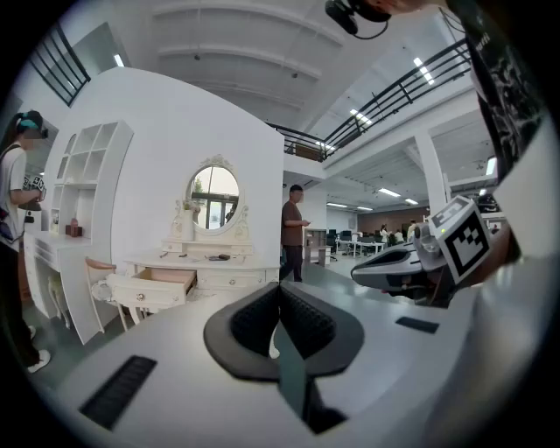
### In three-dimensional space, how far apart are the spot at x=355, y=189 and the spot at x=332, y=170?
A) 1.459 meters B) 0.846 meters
A

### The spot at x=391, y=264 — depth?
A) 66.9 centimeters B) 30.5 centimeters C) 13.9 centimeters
C

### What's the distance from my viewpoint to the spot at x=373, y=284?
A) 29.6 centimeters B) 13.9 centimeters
B

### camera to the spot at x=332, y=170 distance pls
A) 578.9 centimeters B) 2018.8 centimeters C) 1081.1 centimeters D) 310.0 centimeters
D

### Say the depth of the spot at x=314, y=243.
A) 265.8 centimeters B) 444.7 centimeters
B

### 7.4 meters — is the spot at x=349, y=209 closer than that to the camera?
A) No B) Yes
B

